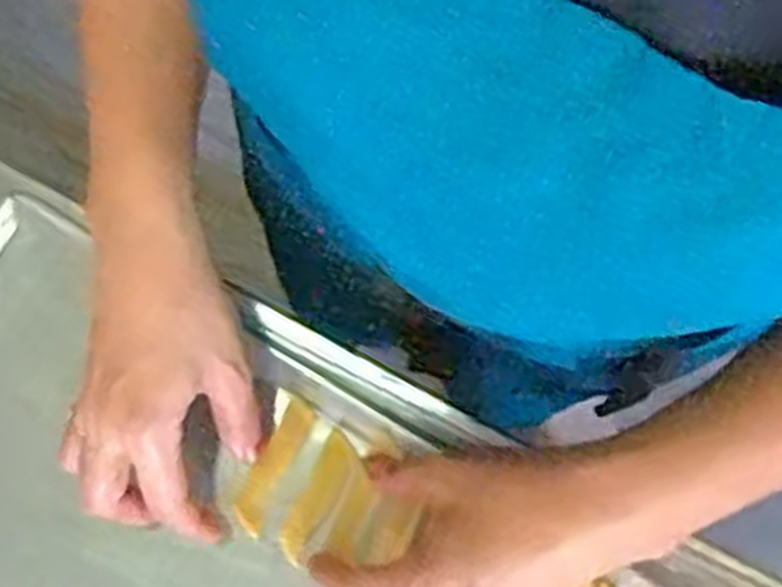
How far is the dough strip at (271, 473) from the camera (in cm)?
51.5
